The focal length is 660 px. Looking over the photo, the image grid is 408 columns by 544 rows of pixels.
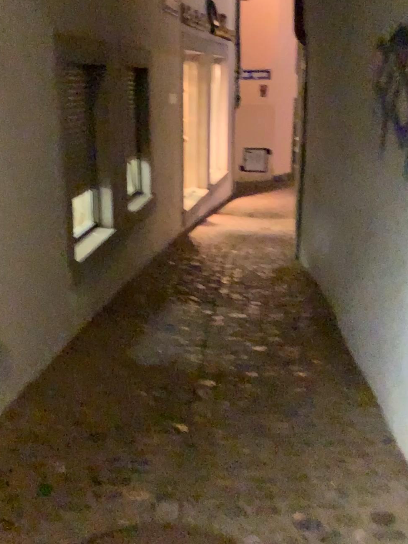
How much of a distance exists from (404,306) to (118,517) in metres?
1.50

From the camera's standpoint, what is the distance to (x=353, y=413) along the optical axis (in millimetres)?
3176

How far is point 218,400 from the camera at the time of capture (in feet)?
10.9

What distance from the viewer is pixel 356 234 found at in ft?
13.7

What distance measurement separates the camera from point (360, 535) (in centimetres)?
228

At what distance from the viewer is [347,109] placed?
4499 millimetres

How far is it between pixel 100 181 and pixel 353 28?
1892 millimetres

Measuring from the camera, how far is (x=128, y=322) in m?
4.48

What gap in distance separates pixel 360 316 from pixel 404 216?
1.12 metres

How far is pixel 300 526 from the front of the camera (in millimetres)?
2339

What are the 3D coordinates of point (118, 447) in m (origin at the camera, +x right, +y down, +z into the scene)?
(-0.36, 0.74, 2.83)

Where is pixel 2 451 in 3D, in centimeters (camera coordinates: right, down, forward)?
(-83, 73, 274)

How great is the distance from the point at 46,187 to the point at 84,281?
2.80 ft

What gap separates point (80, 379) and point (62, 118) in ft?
4.59

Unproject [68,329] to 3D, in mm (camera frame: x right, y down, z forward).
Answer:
(-789, 331, 3861)

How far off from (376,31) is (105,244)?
2147 millimetres

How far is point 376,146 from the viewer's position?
364 centimetres

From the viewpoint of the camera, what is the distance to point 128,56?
15.9ft
